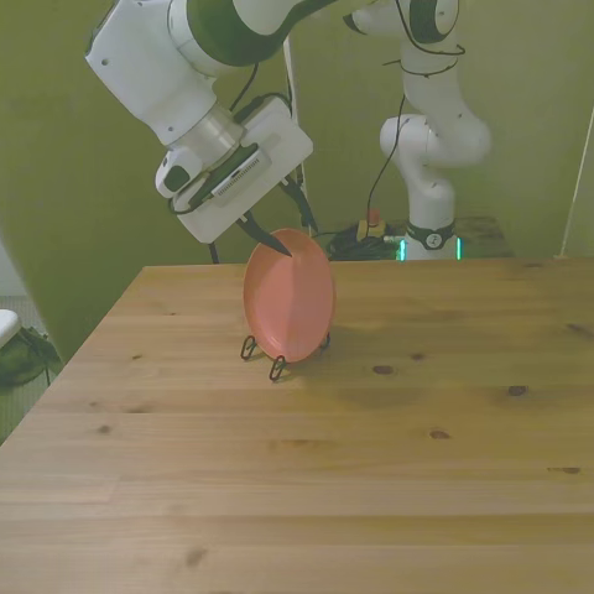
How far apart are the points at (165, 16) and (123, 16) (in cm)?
5.8
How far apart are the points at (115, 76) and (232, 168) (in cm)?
15.8
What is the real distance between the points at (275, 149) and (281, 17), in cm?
15.2
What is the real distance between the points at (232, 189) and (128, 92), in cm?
15.7
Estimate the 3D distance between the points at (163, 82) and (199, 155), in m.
0.083
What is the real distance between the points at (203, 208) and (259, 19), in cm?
23.5
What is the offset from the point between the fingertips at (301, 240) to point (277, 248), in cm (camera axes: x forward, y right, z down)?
-2.0, -3.1, 1.3
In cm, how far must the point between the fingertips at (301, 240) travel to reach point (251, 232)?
7.8
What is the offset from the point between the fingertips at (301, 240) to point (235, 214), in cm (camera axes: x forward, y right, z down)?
-7.3, -7.8, -2.6
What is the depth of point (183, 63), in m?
0.533
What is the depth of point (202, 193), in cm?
61.2
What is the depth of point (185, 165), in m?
0.569
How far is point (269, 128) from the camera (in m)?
0.601
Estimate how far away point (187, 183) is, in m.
0.583
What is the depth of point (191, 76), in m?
0.541
